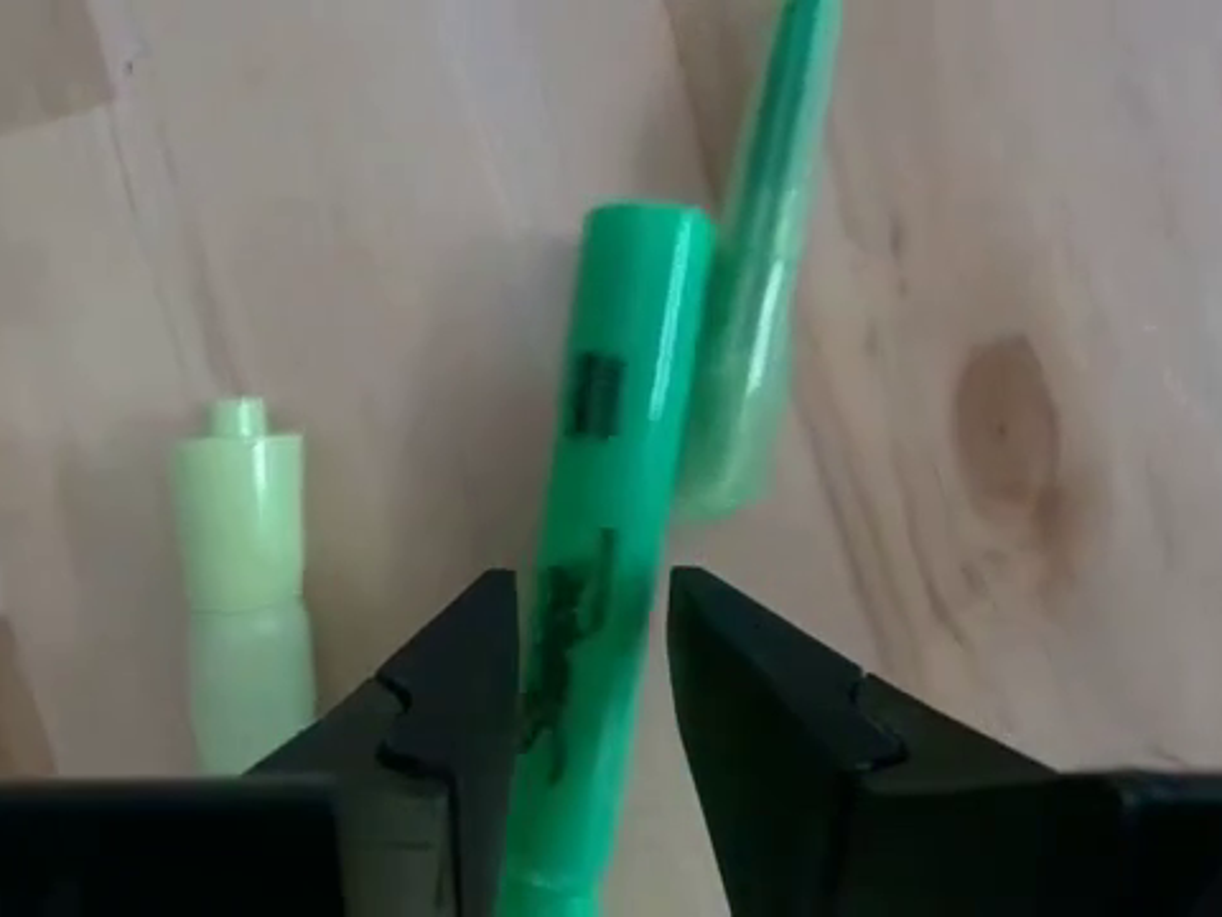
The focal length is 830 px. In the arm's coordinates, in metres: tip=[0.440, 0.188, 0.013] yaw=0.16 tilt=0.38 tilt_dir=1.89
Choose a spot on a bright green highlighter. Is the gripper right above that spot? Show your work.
Bright green highlighter: pixel (609, 434)
Spot straight below the gripper: (602, 598)
Offset right in the image ≈ 0.001 m
Offset up in the image ≈ 0.021 m
Image right, in the arm's axes = (cos(yaw), sin(yaw)) = (cos(0.16), sin(0.16)) = (0.987, 0.159)
Image up, in the arm's axes = (-sin(yaw), cos(yaw)) = (-0.159, 0.987)
Move = offset right × image right + offset up × image up = 0.001 × (0.987, 0.159) + 0.021 × (-0.159, 0.987) = (-0.002, 0.021) m
New position = tip + move = (0.440, 0.188) + (-0.002, 0.021) = (0.438, 0.209) m
Length of the move = √((-0.002)² + 0.021²) = 0.021 m
Lined up (within 0.02 m)? 0.021 ≥ 0.02, so no
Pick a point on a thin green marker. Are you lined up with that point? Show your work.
Thin green marker: pixel (762, 233)
Spot straight below the gripper: (602, 598)
Offset right in the image ≈ 0.023 m
Offset up in the image ≈ 0.050 m
Image right, in the arm's axes = (cos(yaw), sin(yaw)) = (cos(0.16), sin(0.16)) = (0.987, 0.159)
Image up, in the arm's axes = (-sin(yaw), cos(yaw)) = (-0.159, 0.987)
Move = offset right × image right + offset up × image up = 0.023 × (0.987, 0.159) + 0.050 × (-0.159, 0.987) = (0.015, 0.053) m
New position = tip + move = (0.440, 0.188) + (0.015, 0.053) = (0.455, 0.241) m
Length of the move = √(0.015² + 0.053²) = 0.055 m
Lined up (within 0.02 m)? 0.055 ≥ 0.02, so no
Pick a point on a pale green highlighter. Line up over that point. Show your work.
Pale green highlighter: pixel (240, 574)
Spot straight below the gripper: (602, 598)
Offset right in the image ≈ -0.047 m
Offset up in the image ≈ 0.003 m
Image right, in the arm's axes = (cos(yaw), sin(yaw)) = (cos(0.16), sin(0.16)) = (0.987, 0.159)
Image up, in the arm's axes = (-sin(yaw), cos(yaw)) = (-0.159, 0.987)
Move = offset right × image right + offset up × image up = -0.047 × (0.987, 0.159) + 0.003 × (-0.159, 0.987) = (-0.047, -0.005) m
New position = tip + move = (0.440, 0.188) + (-0.047, -0.005) = (0.393, 0.183) m
Length of the move = √((-0.047)² + (-0.005)²) = 0.047 m
Lined up already (within 0.02 m)? 0.047 ≥ 0.02, so no
